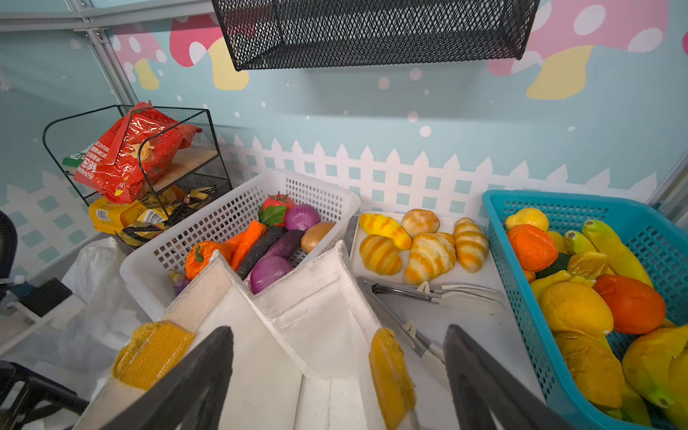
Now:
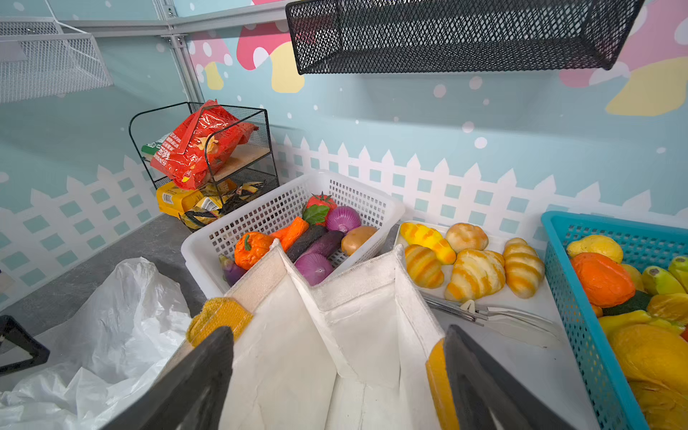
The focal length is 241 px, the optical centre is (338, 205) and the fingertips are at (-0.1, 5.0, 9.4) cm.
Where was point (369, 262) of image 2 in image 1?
[311, 262]
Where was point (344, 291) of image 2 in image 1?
[289, 295]
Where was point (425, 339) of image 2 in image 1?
[367, 331]
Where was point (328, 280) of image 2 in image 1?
[270, 287]
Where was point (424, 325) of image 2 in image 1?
[365, 318]
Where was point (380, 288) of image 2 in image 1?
[327, 287]
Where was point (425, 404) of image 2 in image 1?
[371, 394]
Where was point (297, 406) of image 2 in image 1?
[259, 417]
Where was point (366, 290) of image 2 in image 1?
[313, 290]
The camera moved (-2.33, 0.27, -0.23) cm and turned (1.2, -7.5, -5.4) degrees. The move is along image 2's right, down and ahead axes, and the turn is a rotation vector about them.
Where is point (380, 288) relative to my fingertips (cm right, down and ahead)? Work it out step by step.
Match in image 1: (327, 287)
Lens distortion: small
Without the rotation = (327, 287) rotated by (-1.2, 7.5, 5.4) degrees = (351, 293)
Disparity in x = 351 - 380 = -29 px
Pixels from centre = 351 - 338 = 13 px
Depth = (focal length × move right - pixels from centre × move ahead) / disparity = (241 × (-2.33) - 13 × (-0.23)) / (-29) = (-561.53 - (-2.99)) / (-29) = -558.54 / (-29) = 19.3 cm
Right of the camera ≈ 3.4 cm
Down from the camera ≈ 6.2 cm
From the fingertips = (right, down, depth) - fingertips = (3.4, 6.2, 19.3) - (-0.1, 5.0, 9.4) = (3.5, 1.2, 9.9) cm
Between the fingers? no
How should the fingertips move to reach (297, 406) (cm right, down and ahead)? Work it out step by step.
Match in image 1: (259, 417)
Lens distortion: small, but non-square pixels can throw off triangulation
Depth by eye ≈ 25.7 cm
Right of the camera ≈ -4.4 cm
Down from the camera ≈ 20.1 cm
From the fingertips = (right, down, depth) - fingertips = (-4.4, 20.1, 25.7) - (-0.1, 5.0, 9.4) = (-4.3, 15.1, 16.3) cm
Between the fingers? no
